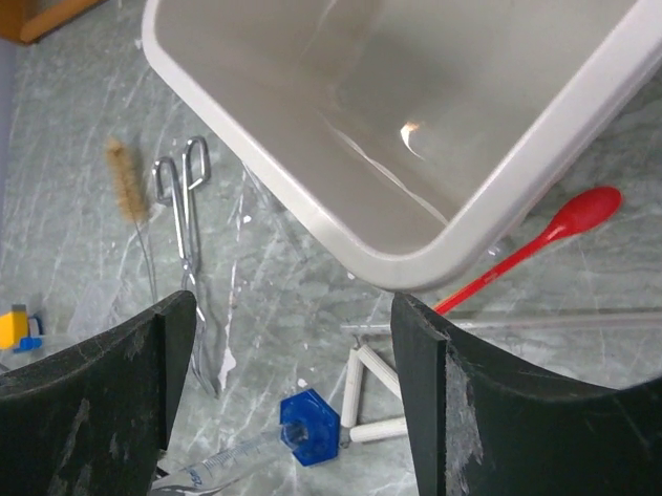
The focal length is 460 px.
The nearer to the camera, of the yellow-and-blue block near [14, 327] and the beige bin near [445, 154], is the beige bin.
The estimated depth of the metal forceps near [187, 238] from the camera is 42.9cm.
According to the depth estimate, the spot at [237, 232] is 39.3cm from the camera.
